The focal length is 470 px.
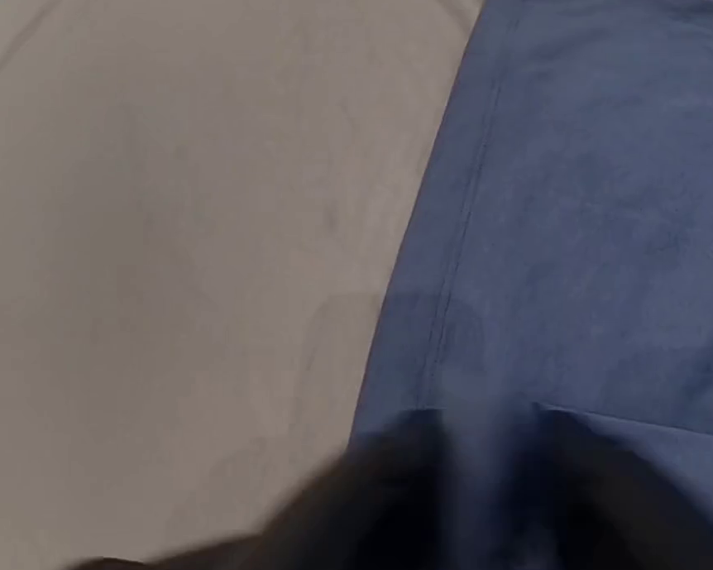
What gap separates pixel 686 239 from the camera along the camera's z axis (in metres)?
0.131

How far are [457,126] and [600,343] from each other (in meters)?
0.097

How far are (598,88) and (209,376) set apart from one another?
18.6cm

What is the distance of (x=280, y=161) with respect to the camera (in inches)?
7.06

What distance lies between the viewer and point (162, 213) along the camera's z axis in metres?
0.180

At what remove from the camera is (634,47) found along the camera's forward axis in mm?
176

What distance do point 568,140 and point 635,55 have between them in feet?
0.241

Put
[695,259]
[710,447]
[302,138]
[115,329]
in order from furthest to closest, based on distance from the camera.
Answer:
[302,138] → [115,329] → [695,259] → [710,447]

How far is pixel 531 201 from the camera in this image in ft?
0.492

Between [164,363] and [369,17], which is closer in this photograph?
[164,363]

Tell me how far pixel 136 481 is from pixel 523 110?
19.3 cm

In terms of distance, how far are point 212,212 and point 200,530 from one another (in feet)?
0.358

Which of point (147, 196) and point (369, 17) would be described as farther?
point (369, 17)

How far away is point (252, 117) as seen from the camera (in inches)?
7.62

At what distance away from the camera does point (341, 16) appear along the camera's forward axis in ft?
0.717

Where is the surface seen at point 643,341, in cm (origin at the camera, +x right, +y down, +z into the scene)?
(8.3, 1.9, 12.2)

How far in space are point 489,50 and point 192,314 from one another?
0.542 feet

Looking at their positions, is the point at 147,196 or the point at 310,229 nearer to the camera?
the point at 310,229

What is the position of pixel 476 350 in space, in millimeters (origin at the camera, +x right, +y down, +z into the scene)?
(34, 19, 132)

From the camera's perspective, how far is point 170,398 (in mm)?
146

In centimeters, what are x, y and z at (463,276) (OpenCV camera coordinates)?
(3.3, -0.2, 14.3)

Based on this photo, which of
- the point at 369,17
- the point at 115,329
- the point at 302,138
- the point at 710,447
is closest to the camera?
the point at 710,447

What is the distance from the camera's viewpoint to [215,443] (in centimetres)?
13.7
